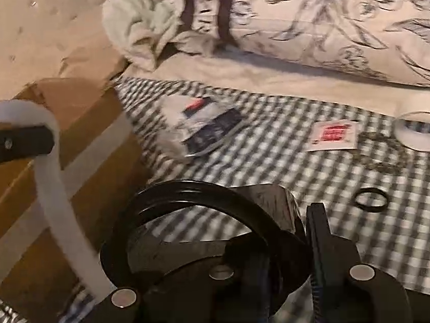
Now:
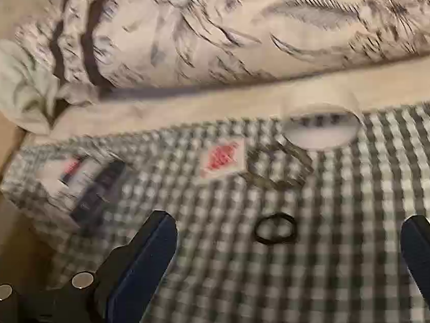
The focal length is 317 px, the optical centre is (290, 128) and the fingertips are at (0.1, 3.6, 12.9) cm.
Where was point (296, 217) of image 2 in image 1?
[389, 195]
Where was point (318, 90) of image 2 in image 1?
[426, 102]
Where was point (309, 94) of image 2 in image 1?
[419, 104]
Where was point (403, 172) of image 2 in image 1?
out of view
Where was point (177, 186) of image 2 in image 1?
[288, 146]
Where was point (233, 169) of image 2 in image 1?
[344, 145]
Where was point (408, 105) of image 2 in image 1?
out of view
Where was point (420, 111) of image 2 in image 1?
out of view
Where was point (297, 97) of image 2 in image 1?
[409, 103]
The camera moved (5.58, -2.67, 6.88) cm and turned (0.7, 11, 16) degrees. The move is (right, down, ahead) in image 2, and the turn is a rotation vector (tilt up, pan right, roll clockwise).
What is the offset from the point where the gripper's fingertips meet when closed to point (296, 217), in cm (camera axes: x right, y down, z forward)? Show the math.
Same point in image 1: (389, 195)
Lens distortion: too large to triangulate
Estimated depth: about 27.8 cm
Right of the camera: about 0.5 cm
Down from the camera: about 8.0 cm
From the fingertips = (right, down, depth) - fingertips = (0.5, 8.0, 27.8) - (0.1, 3.6, 12.9) = (0.4, 4.4, 14.9) cm
Is that point where the fingertips would close? no
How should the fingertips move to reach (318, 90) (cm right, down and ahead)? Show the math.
Same point in image 1: (426, 102)
Lens distortion: too large to triangulate
Estimated depth: about 29.2 cm
Right of the camera = (x - centre x) * depth / focal length = (318 - 290) * 29.2 / 317 = 2.6 cm
Down from the camera = (y - centre y) * depth / focal length = (90 - 128) * 29.2 / 317 = -3.5 cm
From the fingertips = (right, down, depth) - fingertips = (2.6, -3.5, 29.2) - (0.1, 3.6, 12.9) = (2.5, -7.1, 16.3) cm
Is that point where the fingertips would close? no
